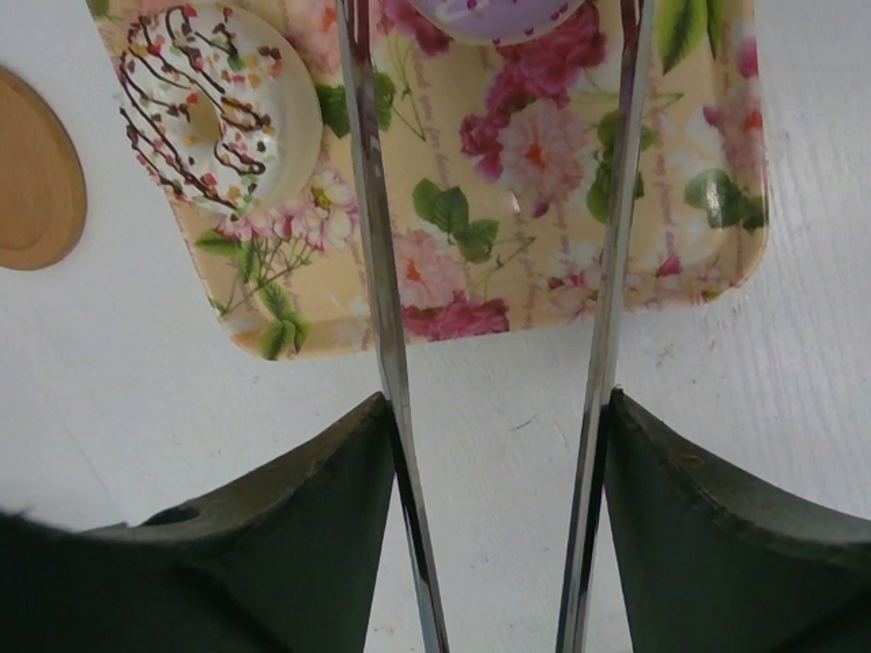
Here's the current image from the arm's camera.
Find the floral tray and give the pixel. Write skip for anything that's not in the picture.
(524, 274)

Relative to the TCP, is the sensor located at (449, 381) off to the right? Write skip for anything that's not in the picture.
skip

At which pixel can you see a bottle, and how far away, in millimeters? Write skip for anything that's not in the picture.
skip

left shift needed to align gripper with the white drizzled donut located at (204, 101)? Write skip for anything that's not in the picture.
Yep.

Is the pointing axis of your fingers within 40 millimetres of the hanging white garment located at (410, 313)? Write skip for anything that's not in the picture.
skip

